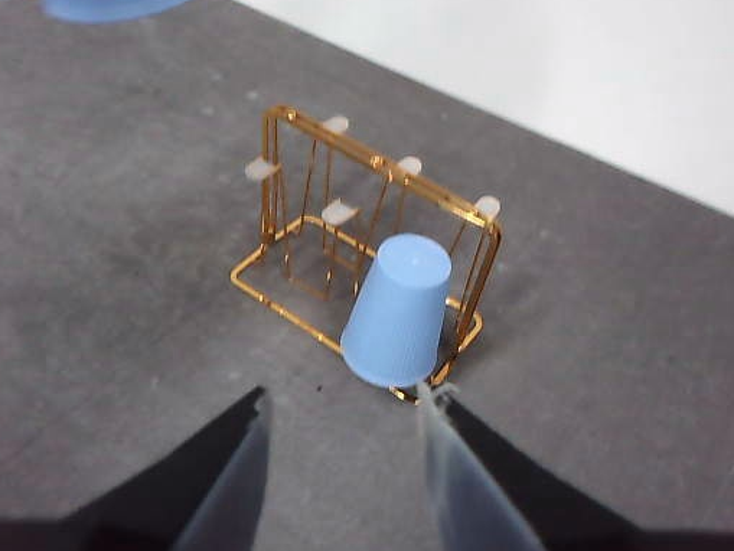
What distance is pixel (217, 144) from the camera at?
~76.8 centimeters

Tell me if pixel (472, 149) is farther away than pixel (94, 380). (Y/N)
Y

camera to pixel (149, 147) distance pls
~74.6 centimeters

